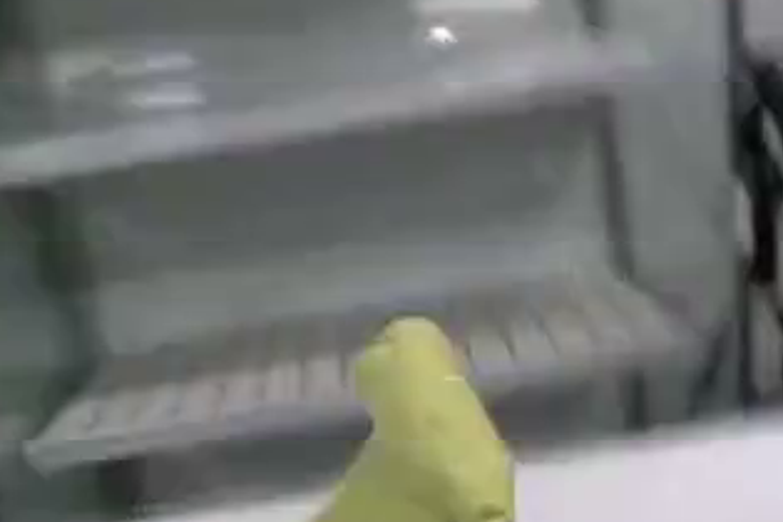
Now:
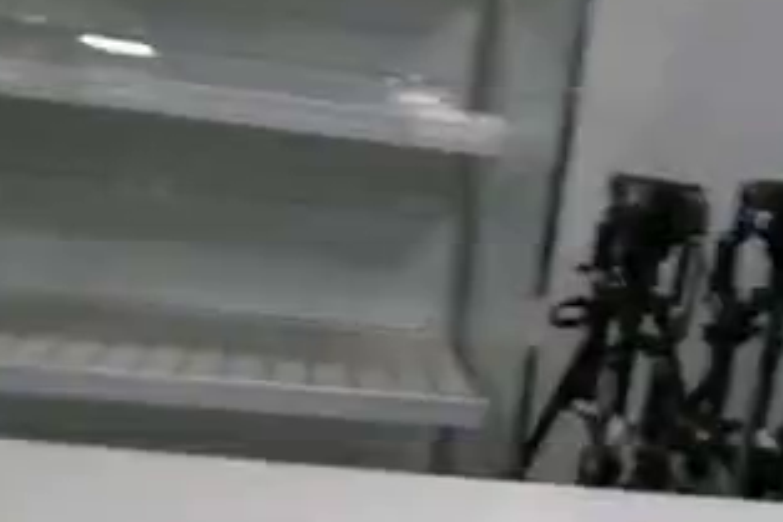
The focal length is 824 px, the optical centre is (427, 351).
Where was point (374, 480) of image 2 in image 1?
[675, 447]
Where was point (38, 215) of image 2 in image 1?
[198, 252]
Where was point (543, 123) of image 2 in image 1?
[695, 29]
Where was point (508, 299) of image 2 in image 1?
[693, 218]
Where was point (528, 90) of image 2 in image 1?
out of view
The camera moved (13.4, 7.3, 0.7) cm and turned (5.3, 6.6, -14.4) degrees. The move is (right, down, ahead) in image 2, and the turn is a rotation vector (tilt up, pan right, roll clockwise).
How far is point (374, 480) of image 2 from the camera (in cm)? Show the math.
Match in image 1: (675, 447)
Lens distortion: small
Without the rotation = (675, 447) rotated by (-5.3, -6.6, 14.4) degrees = (538, 568)
Shift in x = 538 - 374 = 164 px
Pixels from centre = 538 - 427 = 111 px
Depth = (focal length * move right - pixels from centre * move ahead) / shift = (824 * 13.4 - 111 * 0.7) / 164 = (11041.6 - 77.7) / 164 = 10963.9 / 164 = 66.9 cm
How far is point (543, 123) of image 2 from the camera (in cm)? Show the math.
Match in image 1: (695, 29)
Lens distortion: small
Without the rotation = (695, 29) rotated by (-5.3, -6.6, 14.4) degrees = (646, 182)
Shift in x = 646 - 543 = 103 px
Pixels from centre = 646 - 427 = 219 px
Depth = (focal length * move right - pixels from centre * move ahead) / shift = (824 * 13.4 - 219 * 0.7) / 103 = (11041.6 - 153.3) / 103 = 10888.3 / 103 = 105.7 cm
